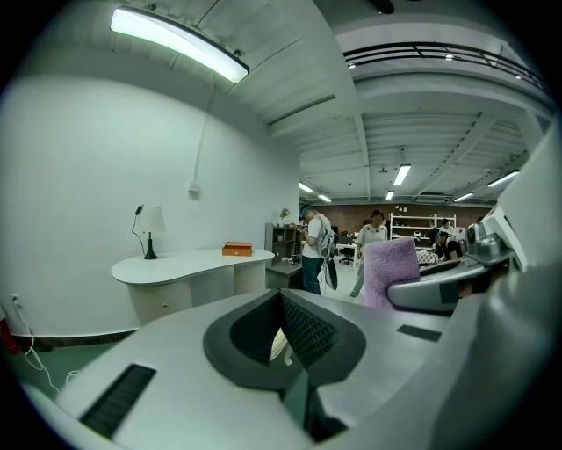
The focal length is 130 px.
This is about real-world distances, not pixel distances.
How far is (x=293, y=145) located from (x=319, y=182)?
215.2 centimetres

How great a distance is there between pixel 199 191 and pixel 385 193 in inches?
236.56

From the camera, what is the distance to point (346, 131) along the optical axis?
180.7 cm

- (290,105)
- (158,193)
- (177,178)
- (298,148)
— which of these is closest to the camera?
(158,193)

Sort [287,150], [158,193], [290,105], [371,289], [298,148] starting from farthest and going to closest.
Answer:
[298,148] > [287,150] > [290,105] > [158,193] > [371,289]

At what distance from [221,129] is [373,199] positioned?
579.5 cm

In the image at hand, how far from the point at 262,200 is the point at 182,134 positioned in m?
1.225

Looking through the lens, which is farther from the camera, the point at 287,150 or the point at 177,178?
the point at 287,150

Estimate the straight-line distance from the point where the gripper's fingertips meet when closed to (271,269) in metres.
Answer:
1.749

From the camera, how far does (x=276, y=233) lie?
2.006m

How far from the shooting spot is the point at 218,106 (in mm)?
1159

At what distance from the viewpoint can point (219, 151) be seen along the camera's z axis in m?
1.260

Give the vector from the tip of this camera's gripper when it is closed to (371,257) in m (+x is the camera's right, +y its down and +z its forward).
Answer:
(0.102, -0.014, 0.028)

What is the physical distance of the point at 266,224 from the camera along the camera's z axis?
1876 millimetres

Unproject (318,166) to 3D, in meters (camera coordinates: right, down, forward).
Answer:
(1.027, -1.508, 3.227)

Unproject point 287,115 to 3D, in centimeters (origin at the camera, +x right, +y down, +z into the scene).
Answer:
(13.1, -162.4, 165.7)

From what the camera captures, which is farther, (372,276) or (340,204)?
(340,204)

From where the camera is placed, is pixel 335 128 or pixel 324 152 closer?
pixel 335 128

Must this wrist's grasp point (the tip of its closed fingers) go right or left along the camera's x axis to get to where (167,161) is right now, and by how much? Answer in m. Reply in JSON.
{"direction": "left", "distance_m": 0.958}

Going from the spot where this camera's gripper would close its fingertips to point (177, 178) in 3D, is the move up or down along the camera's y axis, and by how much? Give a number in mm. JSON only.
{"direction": "up", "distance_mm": 453}

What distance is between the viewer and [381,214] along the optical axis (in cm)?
188.4

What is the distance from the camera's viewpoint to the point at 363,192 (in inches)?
186.24

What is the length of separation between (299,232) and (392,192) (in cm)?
372.2

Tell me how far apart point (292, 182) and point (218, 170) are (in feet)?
4.842

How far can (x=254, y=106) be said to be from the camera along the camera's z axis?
149.6 centimetres

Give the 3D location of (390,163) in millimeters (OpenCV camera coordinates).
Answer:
(2586, -1406, 2399)

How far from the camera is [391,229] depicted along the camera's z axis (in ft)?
15.253
